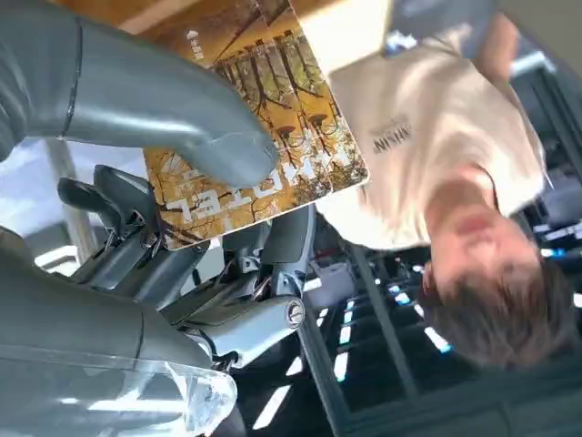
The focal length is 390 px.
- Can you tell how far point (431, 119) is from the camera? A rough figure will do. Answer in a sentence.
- The depth of point (431, 119) is 75 cm.
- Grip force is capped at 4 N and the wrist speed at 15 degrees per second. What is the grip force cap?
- It is 4 N.
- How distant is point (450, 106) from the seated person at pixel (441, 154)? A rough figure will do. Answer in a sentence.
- The estimated distance from point (450, 106) to the seated person at pixel (441, 154) is 9 cm.
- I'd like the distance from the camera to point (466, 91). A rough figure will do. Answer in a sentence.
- Seen from the camera, point (466, 91) lies at a depth of 76 cm.
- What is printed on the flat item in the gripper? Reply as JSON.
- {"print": ["trees", "large white letters"]}
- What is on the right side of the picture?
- It is a person in a light beige T-shirt, seen upside down.
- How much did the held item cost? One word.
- Unknown
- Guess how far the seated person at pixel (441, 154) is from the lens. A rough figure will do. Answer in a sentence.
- Along the camera's viewing axis, the seated person at pixel (441, 154) is 74 cm out.
